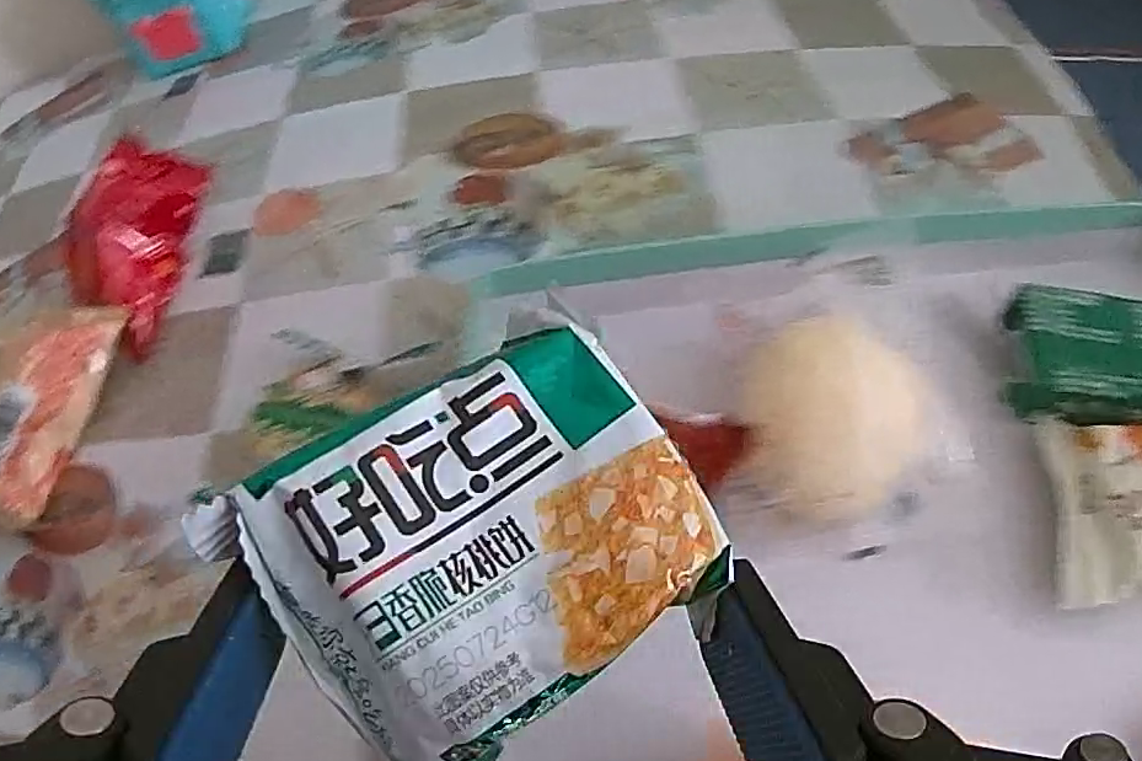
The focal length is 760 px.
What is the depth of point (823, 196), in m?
0.276
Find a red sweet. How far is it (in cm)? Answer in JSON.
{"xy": [133, 218], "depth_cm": 28.6}
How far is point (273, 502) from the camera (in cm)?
10.3
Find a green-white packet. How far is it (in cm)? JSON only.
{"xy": [481, 540], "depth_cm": 10.2}
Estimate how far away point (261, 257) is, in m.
0.314
